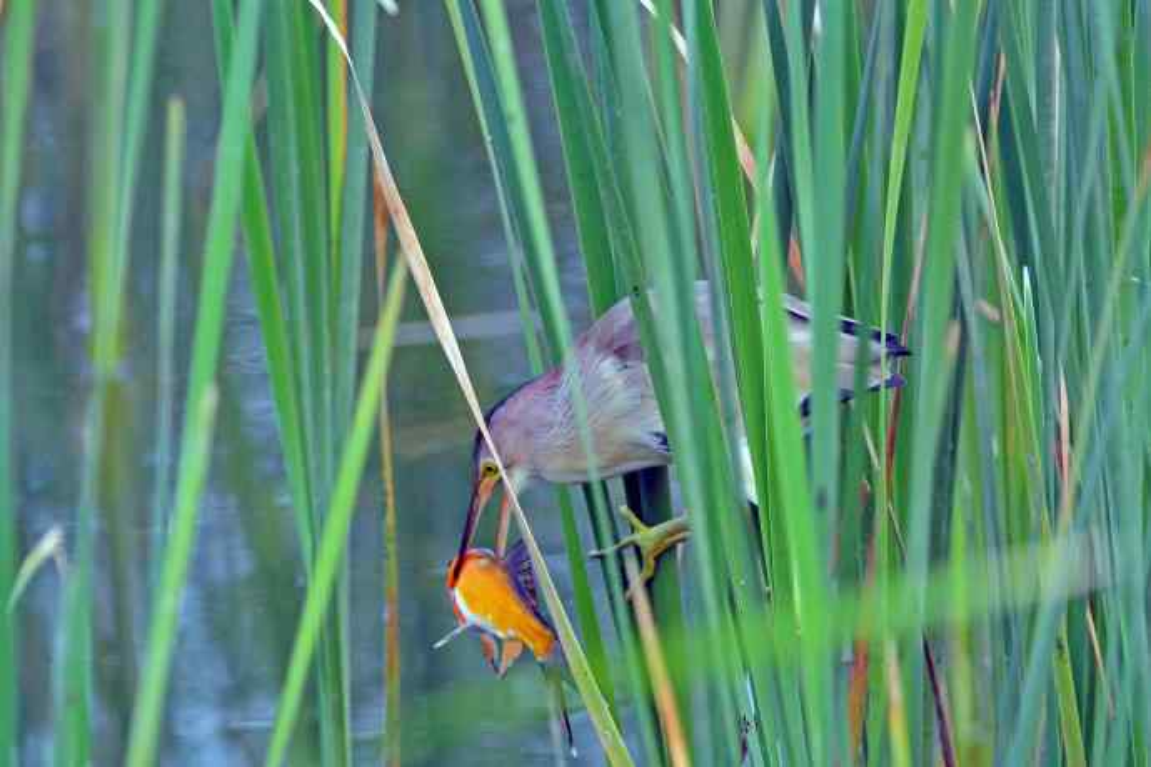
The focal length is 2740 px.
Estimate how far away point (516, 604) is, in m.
1.23
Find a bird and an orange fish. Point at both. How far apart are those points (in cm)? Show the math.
Bird: pixel (633, 414), depth ~ 122.4 cm
Orange fish: pixel (506, 616), depth ~ 123.6 cm
Offset in the image plane ~ 10.7 cm
Depth offset = 123.6 - 122.4 = 1.2 cm
Straight-line distance = sqrt(offset in the image plane**2 + depth offset**2) = sqrt(10.7**2 + 1.2**2) = 10.8 cm
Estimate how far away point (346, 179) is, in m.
1.05
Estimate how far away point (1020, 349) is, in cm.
113.0
